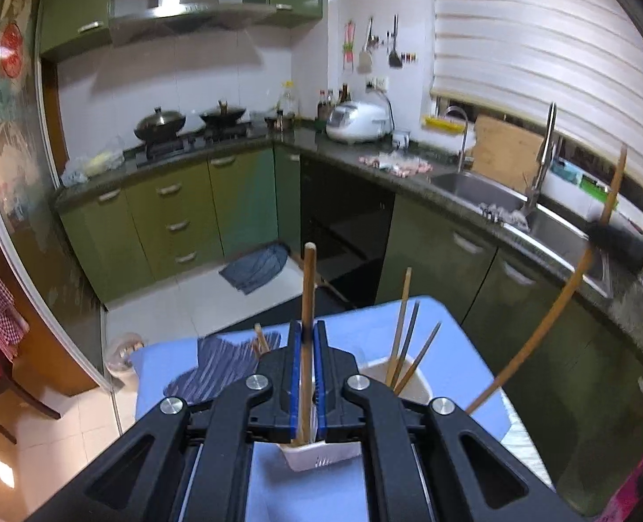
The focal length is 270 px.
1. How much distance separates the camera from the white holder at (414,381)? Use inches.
9.3 inches.
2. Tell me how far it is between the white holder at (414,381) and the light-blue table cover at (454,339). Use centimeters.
26.9 centimeters.
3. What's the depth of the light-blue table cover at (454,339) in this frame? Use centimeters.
45.2 centimeters.
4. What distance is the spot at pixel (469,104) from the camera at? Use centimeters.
104.5 centimeters.
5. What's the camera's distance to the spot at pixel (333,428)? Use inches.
2.6 inches.
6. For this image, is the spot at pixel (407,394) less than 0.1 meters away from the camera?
No.
